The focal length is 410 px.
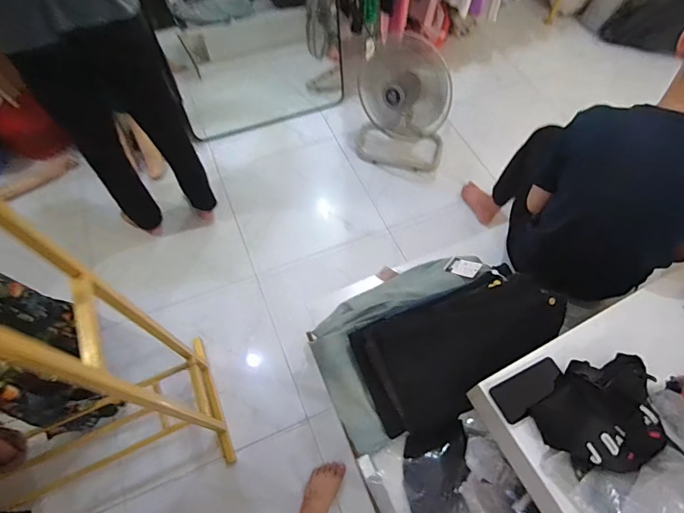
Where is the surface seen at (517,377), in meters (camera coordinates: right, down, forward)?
(0.379, 0.260, 0.870)

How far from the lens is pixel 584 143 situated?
0.979m

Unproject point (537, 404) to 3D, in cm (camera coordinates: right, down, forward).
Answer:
(39.9, 30.3, 82.4)

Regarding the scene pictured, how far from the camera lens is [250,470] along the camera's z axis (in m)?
1.333

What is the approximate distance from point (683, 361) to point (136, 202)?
180.6 centimetres

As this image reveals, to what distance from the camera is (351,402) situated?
1047 millimetres

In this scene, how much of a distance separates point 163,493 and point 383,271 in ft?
3.229

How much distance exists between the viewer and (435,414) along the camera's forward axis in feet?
3.347

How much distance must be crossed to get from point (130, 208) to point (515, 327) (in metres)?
1.465

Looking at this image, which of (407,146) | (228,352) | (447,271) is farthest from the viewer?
(407,146)

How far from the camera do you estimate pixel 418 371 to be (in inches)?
39.91

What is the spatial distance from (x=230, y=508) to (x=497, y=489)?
827mm

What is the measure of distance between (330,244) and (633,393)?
1.144 metres

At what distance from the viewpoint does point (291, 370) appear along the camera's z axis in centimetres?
145.8

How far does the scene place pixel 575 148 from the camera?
99.6 cm

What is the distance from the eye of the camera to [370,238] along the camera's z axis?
168.2 cm

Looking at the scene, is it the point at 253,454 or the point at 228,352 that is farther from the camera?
the point at 228,352

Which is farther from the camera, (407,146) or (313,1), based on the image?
(313,1)

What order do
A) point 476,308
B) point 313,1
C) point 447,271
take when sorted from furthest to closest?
point 313,1 > point 447,271 > point 476,308

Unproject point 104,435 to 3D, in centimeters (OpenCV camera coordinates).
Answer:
(-75.9, 57.2, 132.1)

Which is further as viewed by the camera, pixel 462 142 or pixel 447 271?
pixel 462 142

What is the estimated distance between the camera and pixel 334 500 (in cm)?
126.1

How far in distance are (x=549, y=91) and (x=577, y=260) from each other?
1.730 meters
